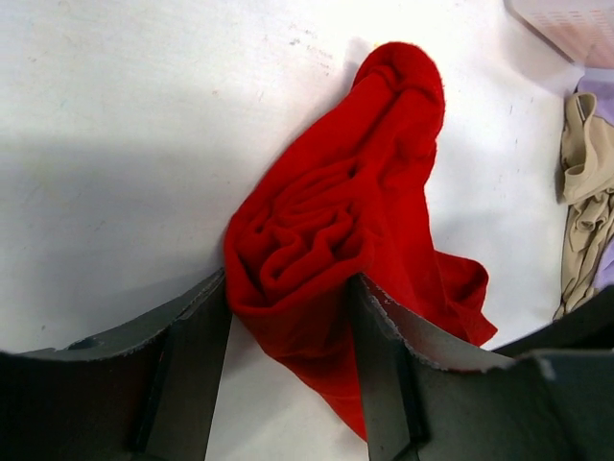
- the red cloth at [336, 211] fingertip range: 3.3 cm
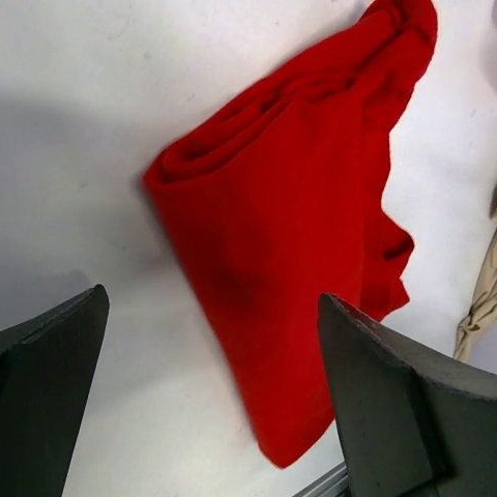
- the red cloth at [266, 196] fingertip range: 5.3 cm
